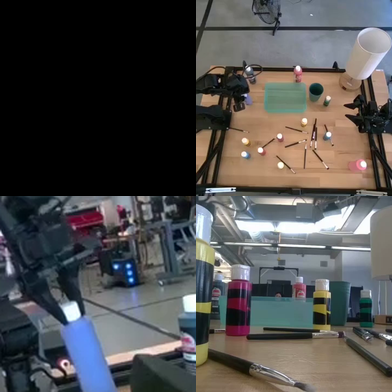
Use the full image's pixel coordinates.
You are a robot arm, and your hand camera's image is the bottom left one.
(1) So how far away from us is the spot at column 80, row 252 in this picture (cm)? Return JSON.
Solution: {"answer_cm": 62.7}
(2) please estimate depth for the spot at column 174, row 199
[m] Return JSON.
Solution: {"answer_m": 5.596}
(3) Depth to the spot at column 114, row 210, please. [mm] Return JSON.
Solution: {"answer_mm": 5589}
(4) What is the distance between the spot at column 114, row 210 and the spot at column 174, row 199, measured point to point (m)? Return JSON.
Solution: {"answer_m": 0.740}
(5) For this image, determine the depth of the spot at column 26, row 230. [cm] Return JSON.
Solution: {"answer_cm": 59.8}
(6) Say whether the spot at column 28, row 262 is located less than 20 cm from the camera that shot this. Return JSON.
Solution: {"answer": false}
